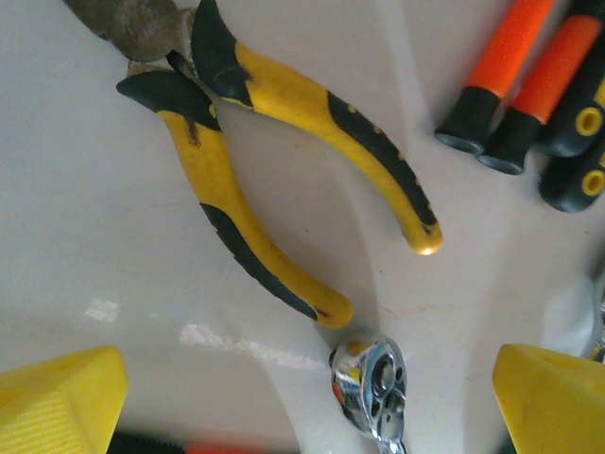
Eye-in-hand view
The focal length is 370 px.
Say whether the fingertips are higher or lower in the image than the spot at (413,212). lower
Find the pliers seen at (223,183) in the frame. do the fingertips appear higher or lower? lower
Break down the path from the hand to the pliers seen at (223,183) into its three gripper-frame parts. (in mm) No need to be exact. left by 24 mm / up by 37 mm / forward by 30 mm
